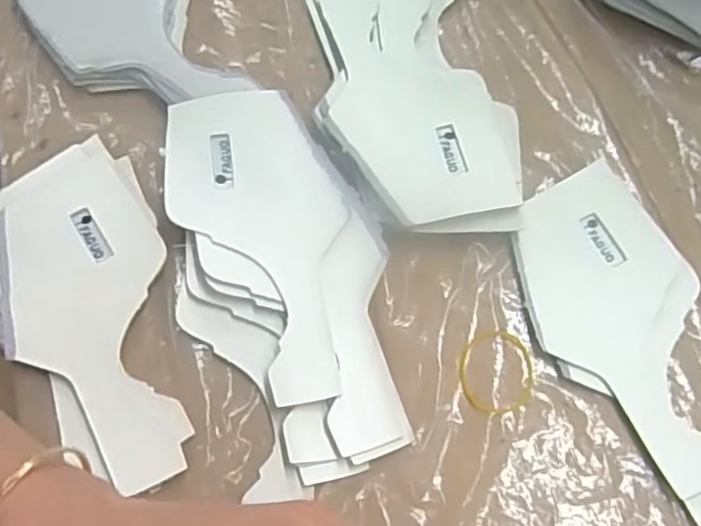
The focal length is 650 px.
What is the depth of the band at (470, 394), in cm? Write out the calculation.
Edge pixels: (495, 329), (495, 417)
True size ≈ 4.9 cm
Size in pixels = 417 − 329 = 88 px
Distance from the camera = focal length × true size ÷ size in pixels = 650 × 4.9 ÷ 88 = 36.2 cm
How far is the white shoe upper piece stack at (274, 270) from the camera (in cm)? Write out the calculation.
Edge pixels: (248, 89), (305, 494)
True size ≈ 22.7 cm
Size in pixels = √((305 − 248)² + (494 − 89)²) = 409 px
Distance from the camera = focal length × true size ÷ size in pixels = 650 × 22.7 ÷ 409 = 36.1 cm
